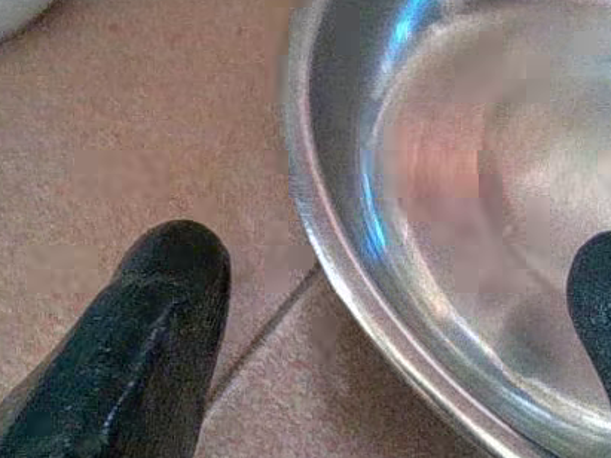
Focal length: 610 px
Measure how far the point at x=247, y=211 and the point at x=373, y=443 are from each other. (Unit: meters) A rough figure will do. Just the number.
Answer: 0.06
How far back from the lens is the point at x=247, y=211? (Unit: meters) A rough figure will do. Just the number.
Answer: 0.14
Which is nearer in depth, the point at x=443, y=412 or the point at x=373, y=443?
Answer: point at x=443, y=412
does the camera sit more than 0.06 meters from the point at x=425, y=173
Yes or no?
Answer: yes
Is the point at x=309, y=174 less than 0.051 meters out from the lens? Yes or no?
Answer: no
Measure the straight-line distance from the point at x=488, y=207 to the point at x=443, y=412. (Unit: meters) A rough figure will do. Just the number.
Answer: 0.06
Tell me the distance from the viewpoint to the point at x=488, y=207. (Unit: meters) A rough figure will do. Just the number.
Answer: 0.14
